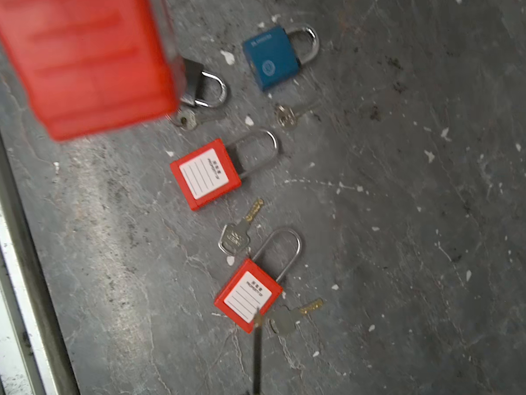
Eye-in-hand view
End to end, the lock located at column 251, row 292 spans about 9.0 cm.
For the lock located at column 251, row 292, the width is 3.9 cm.
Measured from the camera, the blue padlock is 24.0 cm away.
